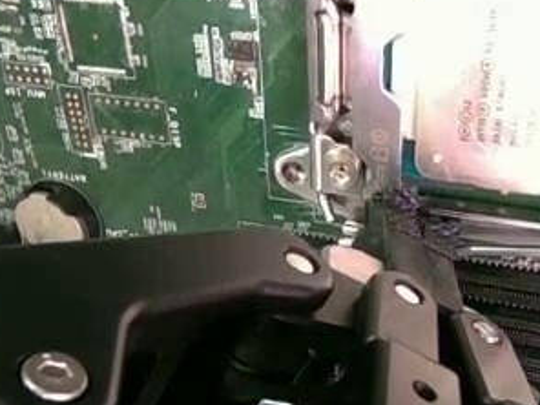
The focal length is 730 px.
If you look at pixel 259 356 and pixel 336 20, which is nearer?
pixel 259 356

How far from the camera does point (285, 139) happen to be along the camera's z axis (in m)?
0.161

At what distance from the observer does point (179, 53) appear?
0.161 meters

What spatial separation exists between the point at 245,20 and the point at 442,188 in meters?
0.052

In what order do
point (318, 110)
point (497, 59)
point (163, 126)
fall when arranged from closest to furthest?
point (497, 59) < point (318, 110) < point (163, 126)

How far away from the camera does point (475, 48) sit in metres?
0.129

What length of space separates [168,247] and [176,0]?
73 mm

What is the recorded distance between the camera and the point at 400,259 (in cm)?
12.9

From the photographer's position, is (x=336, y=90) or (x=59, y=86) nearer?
(x=336, y=90)

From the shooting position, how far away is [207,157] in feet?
0.561

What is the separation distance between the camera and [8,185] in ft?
0.656

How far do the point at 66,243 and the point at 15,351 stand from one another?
0.020m

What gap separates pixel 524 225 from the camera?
0.142m

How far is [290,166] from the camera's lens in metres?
0.165

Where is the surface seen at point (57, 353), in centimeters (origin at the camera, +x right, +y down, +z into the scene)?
(-2.2, 1.5, 7.5)

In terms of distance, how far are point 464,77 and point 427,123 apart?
11 millimetres

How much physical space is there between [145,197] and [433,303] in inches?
3.59

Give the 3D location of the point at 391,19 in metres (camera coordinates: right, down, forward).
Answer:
(0.022, -0.033, 0.133)

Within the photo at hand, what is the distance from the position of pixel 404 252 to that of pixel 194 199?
0.064 meters

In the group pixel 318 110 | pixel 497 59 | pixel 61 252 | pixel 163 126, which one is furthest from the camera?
pixel 163 126

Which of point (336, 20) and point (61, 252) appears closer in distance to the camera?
point (61, 252)

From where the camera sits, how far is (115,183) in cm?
18.5

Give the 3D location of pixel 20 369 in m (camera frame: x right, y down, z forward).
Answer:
(-0.024, 0.016, 0.071)
